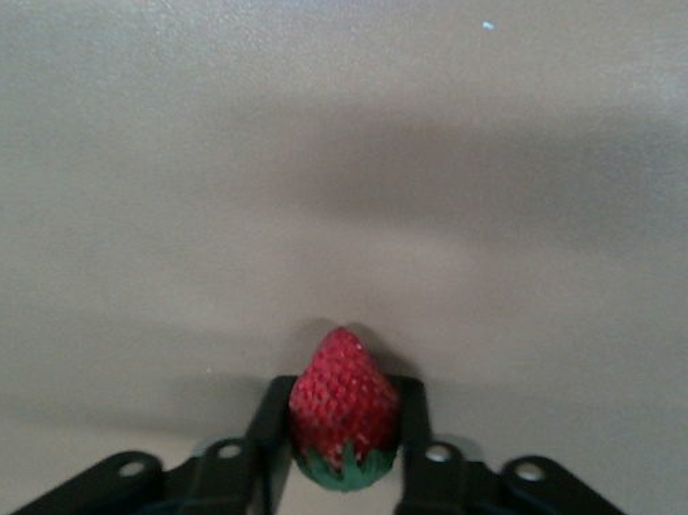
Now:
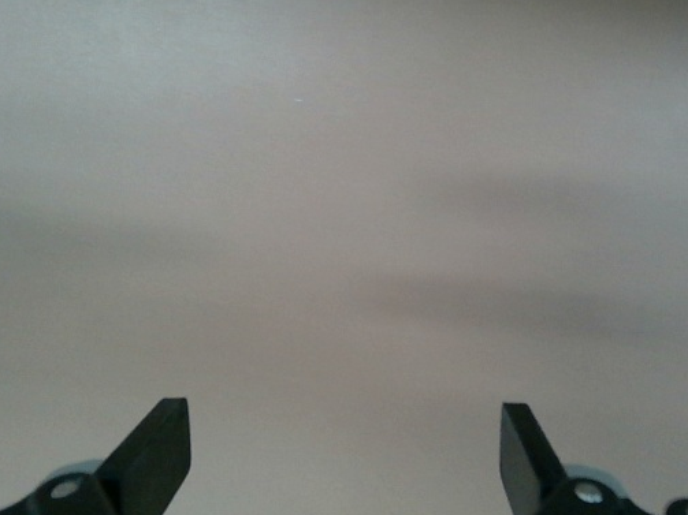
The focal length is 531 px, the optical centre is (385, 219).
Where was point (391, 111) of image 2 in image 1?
out of view
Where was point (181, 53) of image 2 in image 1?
out of view
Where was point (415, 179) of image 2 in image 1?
out of view
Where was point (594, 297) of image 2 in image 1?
out of view
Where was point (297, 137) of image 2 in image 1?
[472, 147]
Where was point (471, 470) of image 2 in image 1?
out of view
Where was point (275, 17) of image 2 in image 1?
out of view
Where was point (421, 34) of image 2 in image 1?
out of view
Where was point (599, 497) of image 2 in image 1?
on the gripper
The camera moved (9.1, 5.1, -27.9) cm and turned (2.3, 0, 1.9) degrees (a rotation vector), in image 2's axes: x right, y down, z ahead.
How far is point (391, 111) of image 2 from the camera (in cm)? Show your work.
In image 1: out of view, so can't triangulate
Depth by eye ≈ 41.3 cm
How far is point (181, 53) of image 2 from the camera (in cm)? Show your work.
In image 1: out of view, so can't triangulate
Depth by eye ≈ 40.4 cm
